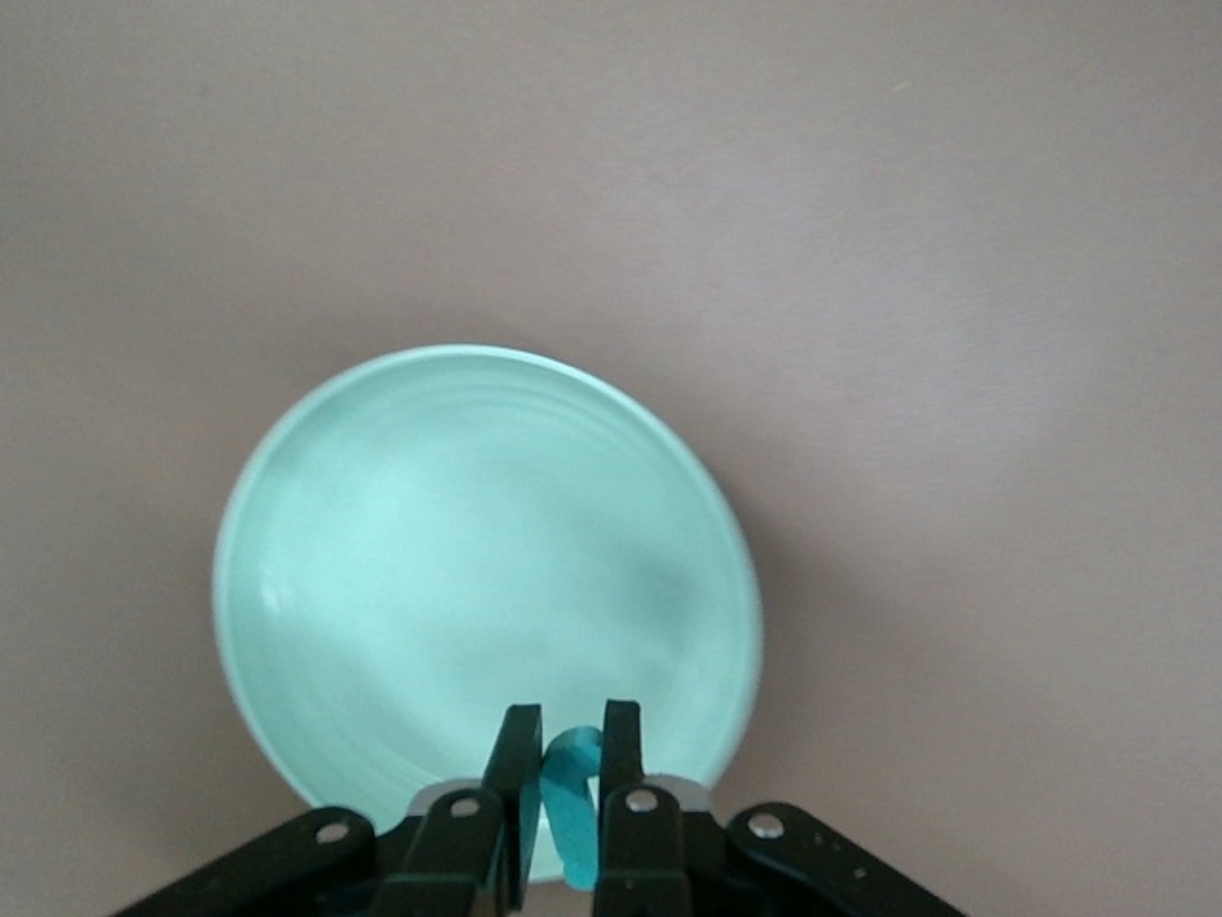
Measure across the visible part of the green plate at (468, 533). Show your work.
True span ~ 19.5 cm
Edge pixels: (216, 616), (741, 540)
Span in pixels = sqrt((741 - 216)**2 + (616 - 540)**2) = 530 px
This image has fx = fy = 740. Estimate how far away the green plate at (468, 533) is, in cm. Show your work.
Distance from the camera = focal length * true span / span in pixels = 740 * 19.5 / 530 = 27.2 cm
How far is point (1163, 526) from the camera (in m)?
0.25
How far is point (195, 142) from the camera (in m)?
0.28
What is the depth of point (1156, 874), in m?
0.27
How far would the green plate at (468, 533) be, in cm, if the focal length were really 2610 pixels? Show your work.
Distance from the camera = focal length * true span / span in pixels = 2610 * 19.5 / 530 = 96.0 cm
